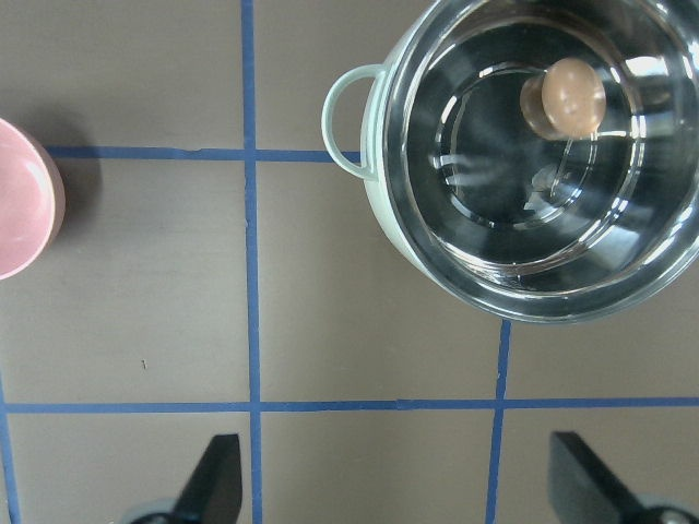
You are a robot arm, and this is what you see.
- depth to point column 615, row 33: 36 cm
- point column 238, row 83 vs point column 635, row 487 closest: point column 238, row 83
- point column 94, row 205 z distance from camera: 44 cm
- depth at point column 364, row 280: 47 cm
- distance camera to point column 308, row 309: 47 cm
- point column 322, row 448 range from camera: 50 cm
